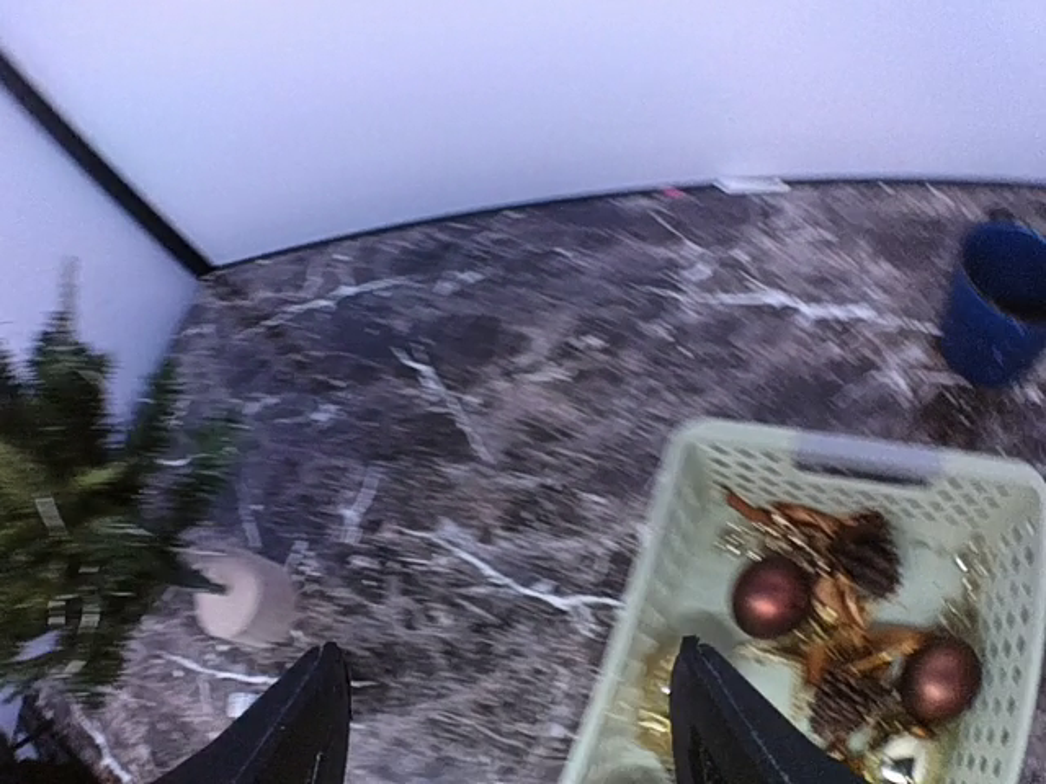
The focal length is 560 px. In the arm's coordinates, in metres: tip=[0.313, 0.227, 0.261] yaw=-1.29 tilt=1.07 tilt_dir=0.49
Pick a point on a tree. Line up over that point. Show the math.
Tree: at (66, 507)
Spot straight below the gripper: (666, 699)
Offset right in the image ≈ -0.254 m
Offset up in the image ≈ 0.067 m
Image right, in the arm's axes = (cos(yaw), sin(yaw)) = (cos(-1.29), sin(-1.29)) = (0.277, -0.961)
Image up, in the arm's axes = (-sin(yaw), cos(yaw)) = (0.961, 0.277)
Move = offset right · image right + offset up · image up = -0.254 · (0.277, -0.961) + 0.067 · (0.961, 0.277) = (-0.006, 0.263) m
New position = tip + move = (0.313, 0.227) + (-0.006, 0.263) = (0.307, 0.490) m
Distance to move = √((-0.006)² + 0.263²) = 0.263 m
Lined up to begin with (within 0.02 m)? 0.263 ≥ 0.02, so no
